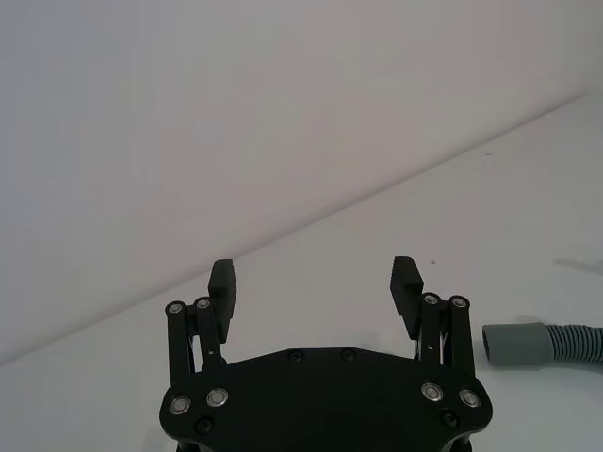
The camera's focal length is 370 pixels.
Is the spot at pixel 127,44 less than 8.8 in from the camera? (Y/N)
N
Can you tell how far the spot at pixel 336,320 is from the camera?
around 310 mm
